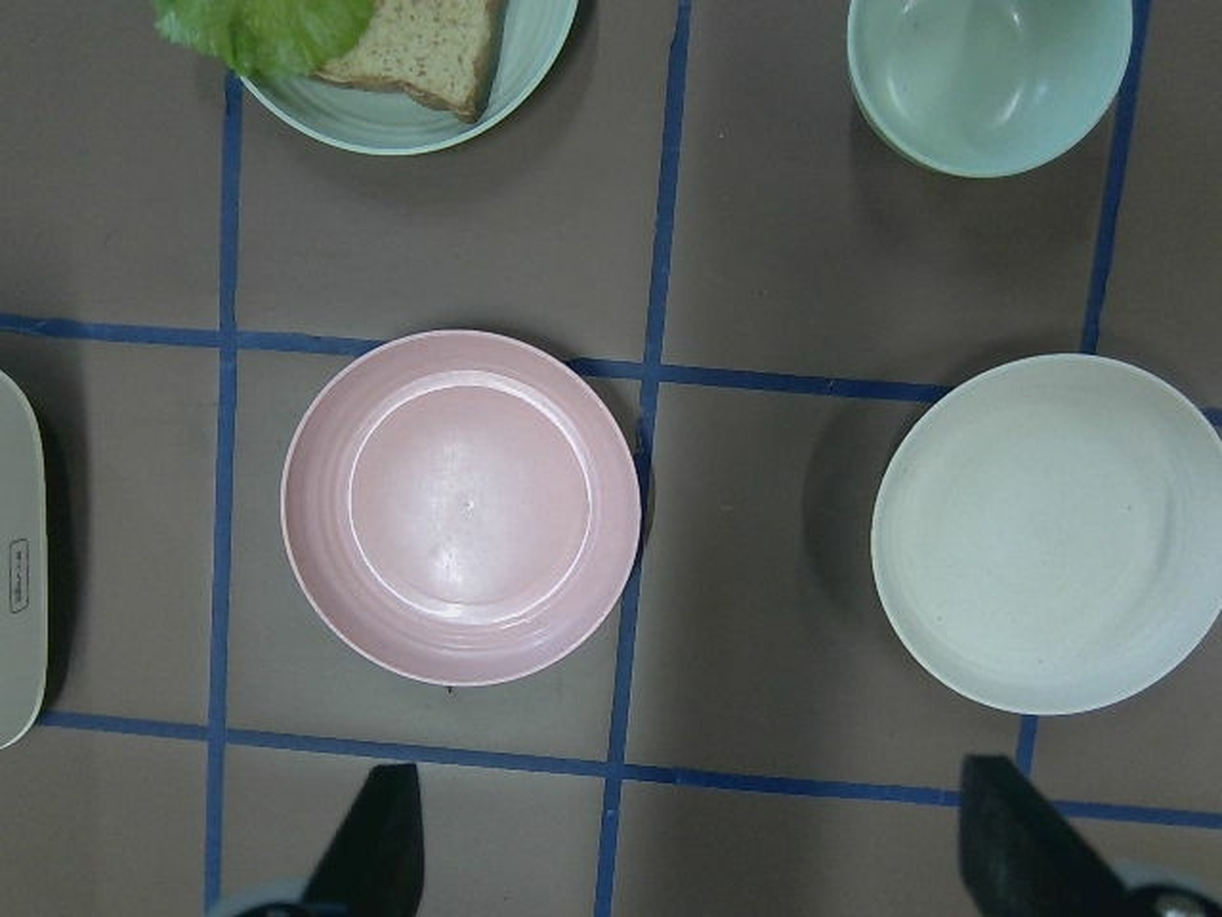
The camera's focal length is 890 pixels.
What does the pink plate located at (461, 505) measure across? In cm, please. 20.4 cm
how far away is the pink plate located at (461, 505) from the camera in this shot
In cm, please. 51.6 cm
